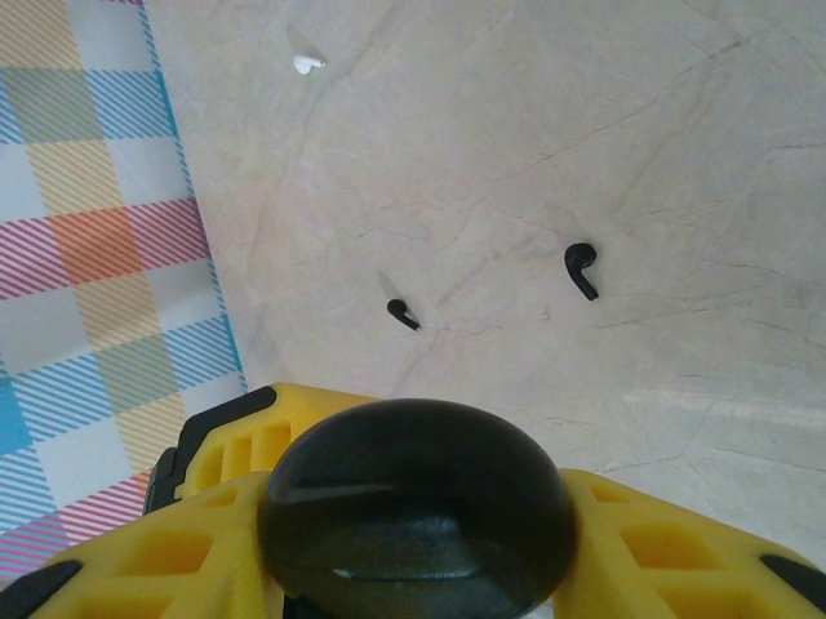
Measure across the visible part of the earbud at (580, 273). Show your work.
True size: about 2.6 cm
Edges: (580, 243), (581, 290)
Size in the image = sqrt((581 - 580)^2 + (290 - 243)^2) = 47 px
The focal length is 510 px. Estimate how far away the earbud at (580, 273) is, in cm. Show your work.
Distance from the camera = focal length * true size / size in the image = 510 * 2.6 / 47 = 28.2 cm
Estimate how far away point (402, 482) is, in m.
0.07
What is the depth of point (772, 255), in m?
0.21
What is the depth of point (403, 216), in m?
0.38
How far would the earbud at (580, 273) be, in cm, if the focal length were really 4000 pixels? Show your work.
Distance from the camera = focal length * true size / size in the image = 4000 * 2.6 / 47 = 221.3 cm
